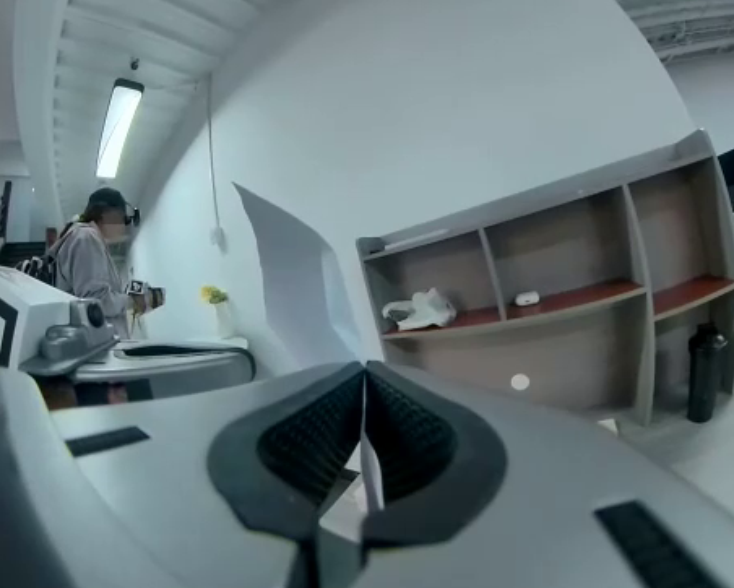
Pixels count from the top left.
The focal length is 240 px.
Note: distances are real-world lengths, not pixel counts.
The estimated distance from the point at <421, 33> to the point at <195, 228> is 1737 millimeters.
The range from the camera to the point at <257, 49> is 882 millimeters.
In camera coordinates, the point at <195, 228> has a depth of 1475 millimeters.
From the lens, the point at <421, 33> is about 502 millimeters away.
